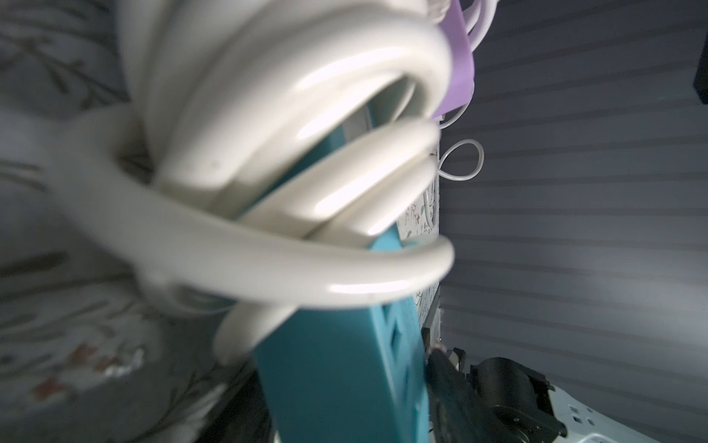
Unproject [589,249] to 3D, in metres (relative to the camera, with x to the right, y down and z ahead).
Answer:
(0.465, 0.052, 0.488)

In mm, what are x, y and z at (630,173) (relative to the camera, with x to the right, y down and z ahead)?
(503, -81, 451)

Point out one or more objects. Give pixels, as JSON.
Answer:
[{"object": "teal power strip", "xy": [337, 384]}, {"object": "thick white cord", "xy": [291, 276]}]

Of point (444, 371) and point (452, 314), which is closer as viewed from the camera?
point (444, 371)

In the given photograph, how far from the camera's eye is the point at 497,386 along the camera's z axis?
10.96 inches

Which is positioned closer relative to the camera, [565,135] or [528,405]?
[528,405]

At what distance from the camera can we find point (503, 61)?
51.6cm

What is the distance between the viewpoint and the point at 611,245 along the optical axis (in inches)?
18.61

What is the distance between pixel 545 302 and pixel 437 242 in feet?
2.063

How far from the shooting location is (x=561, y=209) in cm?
50.0

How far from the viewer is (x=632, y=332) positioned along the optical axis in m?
0.474

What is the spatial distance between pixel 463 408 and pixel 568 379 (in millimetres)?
676

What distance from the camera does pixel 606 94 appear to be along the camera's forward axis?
0.454 m

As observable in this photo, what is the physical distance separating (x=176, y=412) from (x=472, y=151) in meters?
0.614

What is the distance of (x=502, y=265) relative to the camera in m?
0.557

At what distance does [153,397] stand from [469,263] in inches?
24.33

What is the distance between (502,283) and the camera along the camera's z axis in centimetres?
56.1

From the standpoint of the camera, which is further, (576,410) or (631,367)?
(631,367)
